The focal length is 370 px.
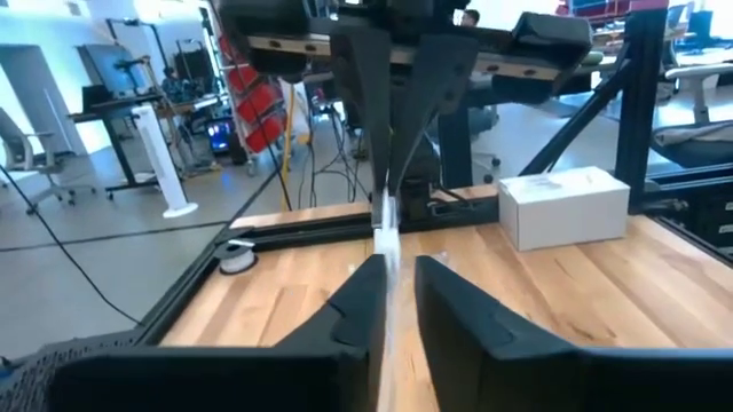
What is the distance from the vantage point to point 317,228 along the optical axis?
705mm

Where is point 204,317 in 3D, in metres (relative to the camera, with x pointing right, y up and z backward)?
(-0.233, -0.152, -0.520)

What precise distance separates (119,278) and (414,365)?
256.5 cm

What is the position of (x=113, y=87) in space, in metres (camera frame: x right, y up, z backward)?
(-2.545, 1.218, -3.657)

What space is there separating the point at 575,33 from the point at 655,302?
0.376 metres

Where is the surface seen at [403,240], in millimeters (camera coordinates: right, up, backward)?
(58, -53, -637)

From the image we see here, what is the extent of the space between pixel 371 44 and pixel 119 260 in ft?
9.946

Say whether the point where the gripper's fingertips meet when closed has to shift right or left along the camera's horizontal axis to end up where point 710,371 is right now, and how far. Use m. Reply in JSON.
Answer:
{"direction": "right", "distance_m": 0.022}

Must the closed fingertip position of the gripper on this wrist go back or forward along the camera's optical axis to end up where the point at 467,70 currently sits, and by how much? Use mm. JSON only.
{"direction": "forward", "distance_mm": 75}

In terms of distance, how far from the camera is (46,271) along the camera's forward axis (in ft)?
8.536

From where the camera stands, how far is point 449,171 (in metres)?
1.016

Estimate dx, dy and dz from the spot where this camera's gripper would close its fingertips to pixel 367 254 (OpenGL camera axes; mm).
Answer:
(-14, -55, -504)

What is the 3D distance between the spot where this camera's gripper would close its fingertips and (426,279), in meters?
0.020

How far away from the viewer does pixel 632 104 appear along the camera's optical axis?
0.568 metres

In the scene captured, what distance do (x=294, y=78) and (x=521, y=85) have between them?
139 mm

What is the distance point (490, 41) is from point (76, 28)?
19.298ft

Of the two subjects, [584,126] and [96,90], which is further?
[96,90]

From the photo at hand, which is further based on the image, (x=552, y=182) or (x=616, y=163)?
(x=616, y=163)

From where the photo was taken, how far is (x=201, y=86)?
14.072 feet

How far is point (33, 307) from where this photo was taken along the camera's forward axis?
2.164 m

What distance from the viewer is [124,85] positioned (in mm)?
3732

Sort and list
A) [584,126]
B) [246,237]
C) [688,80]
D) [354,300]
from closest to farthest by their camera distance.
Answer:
[354,300] → [584,126] → [246,237] → [688,80]

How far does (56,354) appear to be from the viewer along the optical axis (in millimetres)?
737

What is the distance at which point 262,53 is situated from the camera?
220 mm

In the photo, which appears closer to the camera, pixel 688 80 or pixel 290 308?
pixel 290 308

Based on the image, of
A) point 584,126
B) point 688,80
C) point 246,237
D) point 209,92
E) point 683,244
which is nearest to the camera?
point 683,244

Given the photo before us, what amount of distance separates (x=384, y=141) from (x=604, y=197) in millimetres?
469
